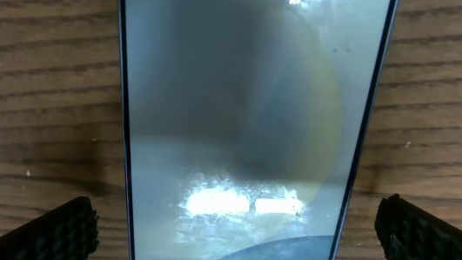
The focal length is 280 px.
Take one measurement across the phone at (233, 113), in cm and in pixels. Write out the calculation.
True span ≈ 8.2 cm
Opposite edges: (123, 113), (369, 113)
Span in pixels = 369 - 123 = 246 px
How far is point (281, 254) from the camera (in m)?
0.106
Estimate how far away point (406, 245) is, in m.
0.081
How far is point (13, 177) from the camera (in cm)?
10.2
